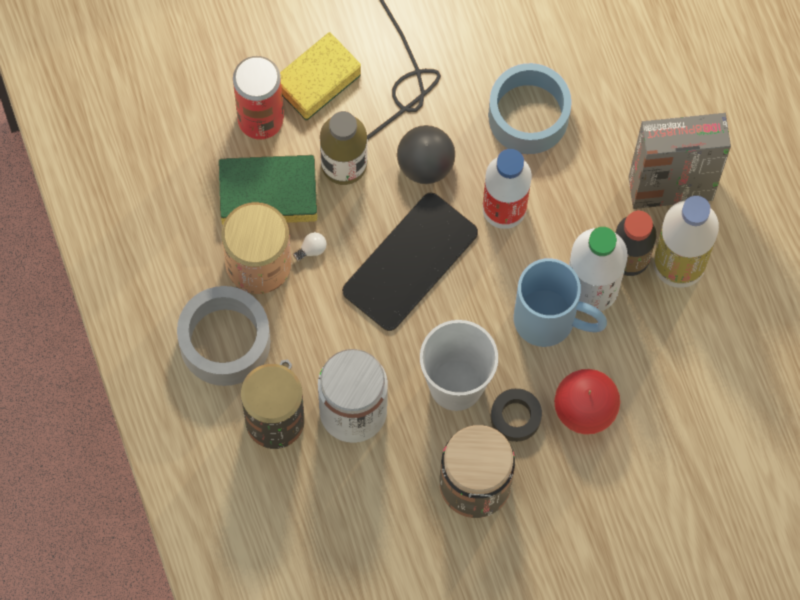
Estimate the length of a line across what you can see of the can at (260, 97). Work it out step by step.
Physical size ≈ 5.1 cm
Edges: (235, 99), (281, 96)
Size in the image = √((281 − 235)² + (99 − 96)²) = 46 px
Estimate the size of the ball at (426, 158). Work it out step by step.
Physical size ≈ 6.5 cm
Edges: (426, 125), (426, 183)
Size in the image = 183 − 125 = 58 px
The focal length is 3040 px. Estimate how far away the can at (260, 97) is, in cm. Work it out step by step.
Distance from the camera = focal length × physical size ÷ size in the image = 3040 × 5.1 ÷ 46 = 337.0 cm
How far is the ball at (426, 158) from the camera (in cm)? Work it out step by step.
Distance from the camera = focal length × physical size ÷ size in the image = 3040 × 6.5 ÷ 58 = 340.7 cm
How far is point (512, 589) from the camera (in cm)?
332.4
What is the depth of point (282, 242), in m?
3.322
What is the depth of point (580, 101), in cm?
349.1
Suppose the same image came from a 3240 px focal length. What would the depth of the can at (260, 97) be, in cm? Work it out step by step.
Distance from the camera = focal length × physical size ÷ size in the image = 3240 × 5.1 ÷ 46 = 359.2 cm
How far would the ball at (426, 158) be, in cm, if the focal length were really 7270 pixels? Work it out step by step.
Distance from the camera = focal length × physical size ÷ size in the image = 7270 × 6.5 ÷ 58 = 814.7 cm
